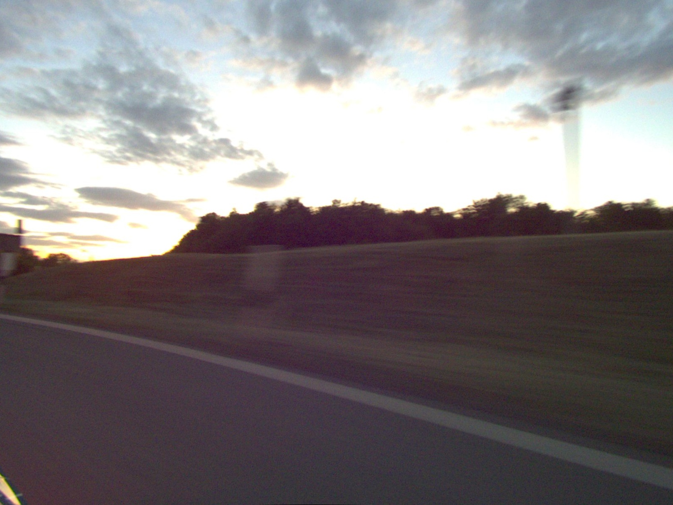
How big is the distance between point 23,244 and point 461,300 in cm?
2761

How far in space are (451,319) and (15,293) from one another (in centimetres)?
1634

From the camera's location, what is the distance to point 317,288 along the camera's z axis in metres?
10.5

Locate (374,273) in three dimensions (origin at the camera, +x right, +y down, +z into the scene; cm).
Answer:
(94, 53, 1071)

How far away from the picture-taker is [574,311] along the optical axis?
741 cm

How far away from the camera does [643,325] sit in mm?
6595

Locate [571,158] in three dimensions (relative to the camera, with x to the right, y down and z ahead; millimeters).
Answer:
(11973, -4638, 22148)

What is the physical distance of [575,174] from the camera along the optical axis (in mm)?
22129

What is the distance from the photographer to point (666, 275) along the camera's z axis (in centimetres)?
786

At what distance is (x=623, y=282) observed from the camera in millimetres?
8017

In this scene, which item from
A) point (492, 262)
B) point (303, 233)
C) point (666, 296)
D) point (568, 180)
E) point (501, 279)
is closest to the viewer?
point (666, 296)

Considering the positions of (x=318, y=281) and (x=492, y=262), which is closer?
(x=492, y=262)

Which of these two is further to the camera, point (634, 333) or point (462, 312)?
point (462, 312)

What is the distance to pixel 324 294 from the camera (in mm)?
10148

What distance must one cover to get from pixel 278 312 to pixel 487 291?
4547 millimetres

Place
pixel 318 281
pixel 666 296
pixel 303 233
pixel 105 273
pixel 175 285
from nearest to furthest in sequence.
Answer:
1. pixel 666 296
2. pixel 318 281
3. pixel 175 285
4. pixel 105 273
5. pixel 303 233

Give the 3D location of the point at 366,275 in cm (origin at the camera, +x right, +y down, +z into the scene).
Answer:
(76, 55, 1074)

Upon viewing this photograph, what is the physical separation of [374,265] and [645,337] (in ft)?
19.7

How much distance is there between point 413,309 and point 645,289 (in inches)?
156

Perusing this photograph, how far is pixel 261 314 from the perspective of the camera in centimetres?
986

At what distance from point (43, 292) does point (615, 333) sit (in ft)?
56.2

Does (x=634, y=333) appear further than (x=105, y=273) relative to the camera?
No

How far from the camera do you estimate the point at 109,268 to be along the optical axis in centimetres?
1549
